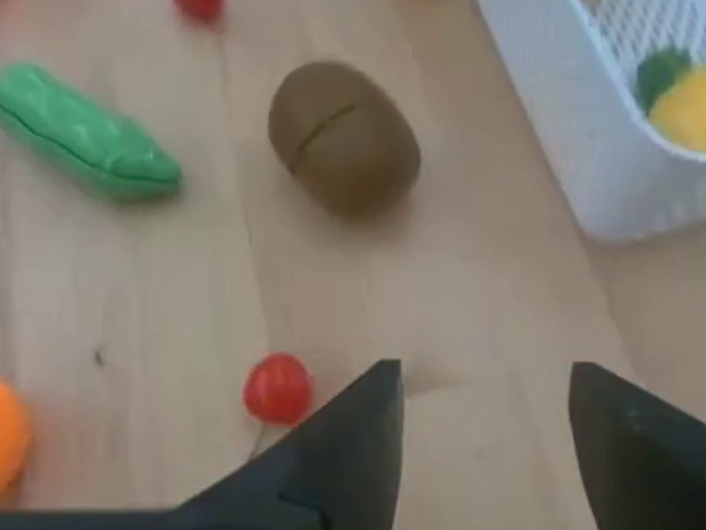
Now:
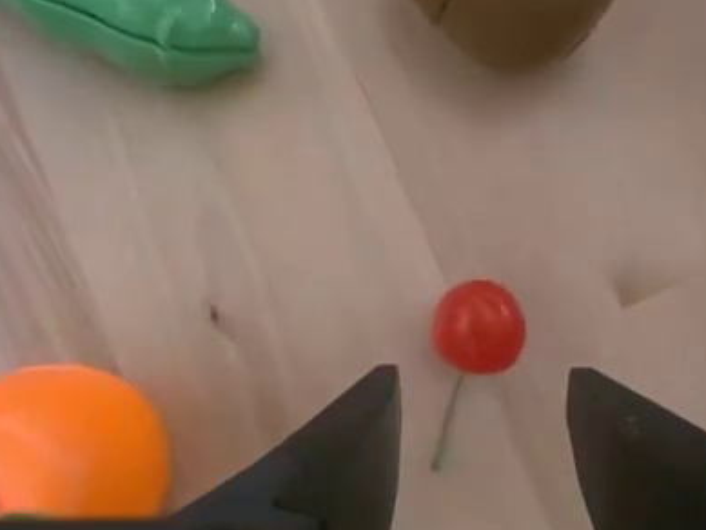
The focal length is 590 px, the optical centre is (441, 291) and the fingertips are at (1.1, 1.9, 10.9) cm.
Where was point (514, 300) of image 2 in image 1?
[306, 371]
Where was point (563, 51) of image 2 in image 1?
[385, 203]
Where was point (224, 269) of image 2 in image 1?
[113, 329]
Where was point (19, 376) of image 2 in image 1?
out of view
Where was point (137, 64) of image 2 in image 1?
[88, 183]
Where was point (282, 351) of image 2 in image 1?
[137, 390]
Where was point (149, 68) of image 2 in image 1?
[95, 185]
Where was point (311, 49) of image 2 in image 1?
[217, 189]
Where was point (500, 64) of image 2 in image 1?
[336, 208]
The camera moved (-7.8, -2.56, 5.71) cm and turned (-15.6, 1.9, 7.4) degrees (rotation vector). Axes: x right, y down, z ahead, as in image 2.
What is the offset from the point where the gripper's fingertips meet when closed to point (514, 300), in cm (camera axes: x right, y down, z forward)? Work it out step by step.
Same point in image 1: (306, 371)
Lens distortion: small
With the camera's turn undone = (306, 371) rotated by (15.6, -1.9, -7.4) degrees = (287, 228)
Parallax in x = 287 − 514 = -227 px
Pixels from centre = 287 − 441 = -154 px
Depth = (focal length × move right − pixels from centre × move ahead) / parallax = (590 × (-7.8) − (-154) × 5.71) / (-227) = (-4602 − (-879.34)) / (-227) = -3722.66 / (-227) = 16.4 cm
Right of the camera = (x − centre x) × depth / focal length = (514 − 441) × 16.4 / 590 = 2.0 cm
Down from the camera = (y − centre y) × depth / focal length = (300 − 291) × 16.4 / 590 = 0.3 cm
From the fingertips = (right, down, depth) − fingertips = (2.0, 0.3, 16.4) − (1.1, 1.9, 10.9) = (0.9, -1.6, 5.5) cm
Between the fingers? no
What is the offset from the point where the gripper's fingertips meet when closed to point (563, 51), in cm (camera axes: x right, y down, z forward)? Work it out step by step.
Same point in image 1: (385, 203)
Lens distortion: small
With the camera's turn undone = (385, 203) rotated by (15.6, -1.9, -7.4) degrees = (337, 37)
Parallax in x = 337 − 563 = -226 px
Pixels from centre = 337 − 441 = -104 px
Depth = (focal length × move right − pixels from centre × move ahead) / parallax = (590 × (-7.8) − (-104) × 5.71) / (-226) = (-4602 − (-593.84)) / (-226) = -4008.16 / (-226) = 17.7 cm
Right of the camera = (x − centre x) × depth / focal length = (563 − 441) × 17.7 / 590 = 3.7 cm
Down from the camera = (y − centre y) × depth / focal length = (51 − 291) × 17.7 / 590 = -7.2 cm
From the fingertips = (right, down, depth) − fingertips = (3.7, -7.2, 17.7) − (1.1, 1.9, 10.9) = (2.6, -9.1, 6.8) cm
Between the fingers? no
